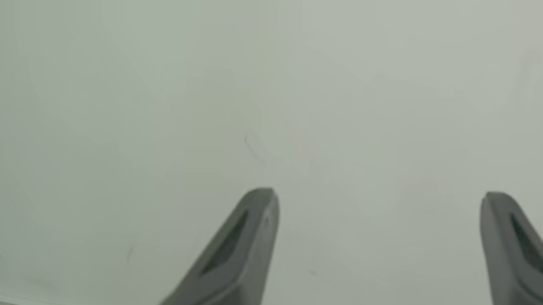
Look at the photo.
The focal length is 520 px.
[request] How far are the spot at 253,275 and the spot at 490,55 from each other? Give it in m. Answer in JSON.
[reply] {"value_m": 0.492}
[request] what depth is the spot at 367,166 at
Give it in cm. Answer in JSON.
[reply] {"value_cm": 61.0}
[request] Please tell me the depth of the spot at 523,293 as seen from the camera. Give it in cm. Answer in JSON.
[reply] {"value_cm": 7.3}
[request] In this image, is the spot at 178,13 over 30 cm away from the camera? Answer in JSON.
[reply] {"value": true}
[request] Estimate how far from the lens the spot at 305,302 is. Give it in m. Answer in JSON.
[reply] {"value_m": 0.719}
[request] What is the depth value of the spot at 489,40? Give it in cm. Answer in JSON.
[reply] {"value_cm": 50.4}
